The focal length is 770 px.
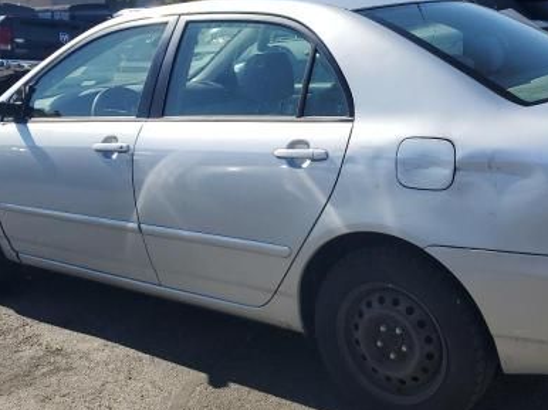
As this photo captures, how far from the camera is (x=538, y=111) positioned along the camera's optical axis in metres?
2.68

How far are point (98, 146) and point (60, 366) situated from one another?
1119mm

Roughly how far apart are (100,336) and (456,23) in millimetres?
2485

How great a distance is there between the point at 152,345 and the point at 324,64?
1.82 meters

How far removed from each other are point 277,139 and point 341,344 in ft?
2.86

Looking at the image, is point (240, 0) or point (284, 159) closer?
point (284, 159)

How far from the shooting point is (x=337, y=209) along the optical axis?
9.58 feet

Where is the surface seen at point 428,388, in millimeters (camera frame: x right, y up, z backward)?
(590, -702, -2930)

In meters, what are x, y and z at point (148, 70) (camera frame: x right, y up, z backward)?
(-0.61, 0.66, -3.80)

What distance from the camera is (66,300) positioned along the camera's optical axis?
4.84 metres

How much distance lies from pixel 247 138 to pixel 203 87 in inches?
20.0

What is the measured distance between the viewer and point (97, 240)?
13.0ft

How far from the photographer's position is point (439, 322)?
2777 mm

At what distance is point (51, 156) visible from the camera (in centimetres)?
407

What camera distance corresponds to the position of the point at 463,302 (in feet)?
8.97

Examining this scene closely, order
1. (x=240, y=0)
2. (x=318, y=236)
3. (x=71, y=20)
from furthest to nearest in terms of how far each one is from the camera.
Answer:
1. (x=71, y=20)
2. (x=240, y=0)
3. (x=318, y=236)

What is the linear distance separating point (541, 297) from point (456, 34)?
127 centimetres

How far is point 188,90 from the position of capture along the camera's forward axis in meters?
3.64

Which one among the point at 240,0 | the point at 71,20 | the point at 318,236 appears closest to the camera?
the point at 318,236

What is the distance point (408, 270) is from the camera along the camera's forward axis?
281 cm

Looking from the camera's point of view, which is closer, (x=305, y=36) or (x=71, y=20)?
(x=305, y=36)

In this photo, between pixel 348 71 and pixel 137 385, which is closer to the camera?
pixel 348 71

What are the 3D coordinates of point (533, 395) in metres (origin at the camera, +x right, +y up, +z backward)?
(1.11, -0.81, -3.24)
